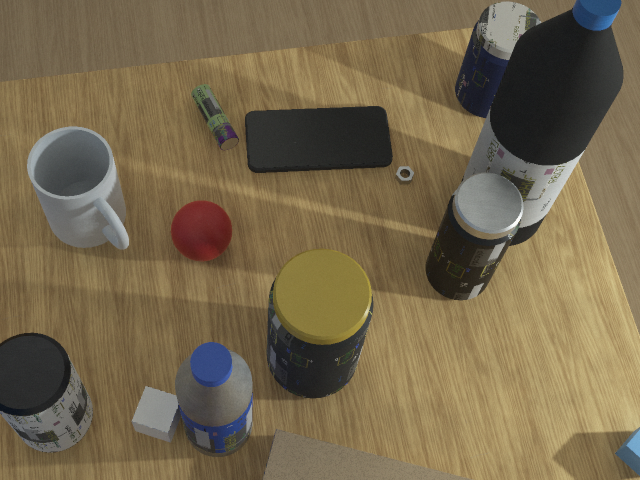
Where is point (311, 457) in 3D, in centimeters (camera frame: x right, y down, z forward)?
(-0.7, 18.4, 81.3)

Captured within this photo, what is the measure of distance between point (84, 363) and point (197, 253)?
0.460ft

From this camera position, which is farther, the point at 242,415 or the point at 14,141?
the point at 14,141

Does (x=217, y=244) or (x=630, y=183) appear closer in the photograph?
(x=217, y=244)

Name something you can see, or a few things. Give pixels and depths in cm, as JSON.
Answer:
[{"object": "jar", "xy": [474, 235], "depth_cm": 79.1}, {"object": "can", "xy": [42, 393], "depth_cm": 72.2}]

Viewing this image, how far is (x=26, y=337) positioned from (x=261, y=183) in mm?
300

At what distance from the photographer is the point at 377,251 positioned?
927 mm

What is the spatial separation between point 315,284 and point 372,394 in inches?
6.54

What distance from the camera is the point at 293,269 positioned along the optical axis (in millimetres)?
749

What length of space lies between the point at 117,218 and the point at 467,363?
34.1cm

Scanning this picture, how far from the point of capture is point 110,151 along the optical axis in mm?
847

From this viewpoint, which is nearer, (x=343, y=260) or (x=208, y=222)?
(x=343, y=260)

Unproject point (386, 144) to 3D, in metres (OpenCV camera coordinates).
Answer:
(0.067, -0.096, 0.971)

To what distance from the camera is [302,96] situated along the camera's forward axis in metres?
1.000

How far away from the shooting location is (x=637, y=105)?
2.001m

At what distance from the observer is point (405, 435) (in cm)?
84.9

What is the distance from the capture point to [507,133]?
788 millimetres

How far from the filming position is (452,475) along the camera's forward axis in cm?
81.4
